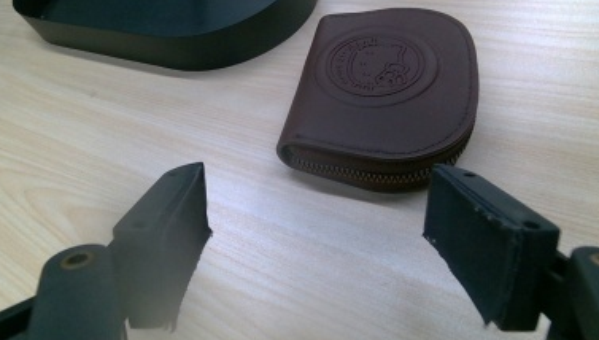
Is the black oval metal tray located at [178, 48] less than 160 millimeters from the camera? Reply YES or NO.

NO

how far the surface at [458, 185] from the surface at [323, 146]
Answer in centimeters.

Around 7.5 centimeters, point to point.

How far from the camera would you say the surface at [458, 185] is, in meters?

Its depth is about 0.085 meters.

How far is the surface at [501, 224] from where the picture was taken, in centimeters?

I'd estimate 7.0 centimeters.

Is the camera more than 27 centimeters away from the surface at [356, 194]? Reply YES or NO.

NO

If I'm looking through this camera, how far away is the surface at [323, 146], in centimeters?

15.3 centimeters, roughly.

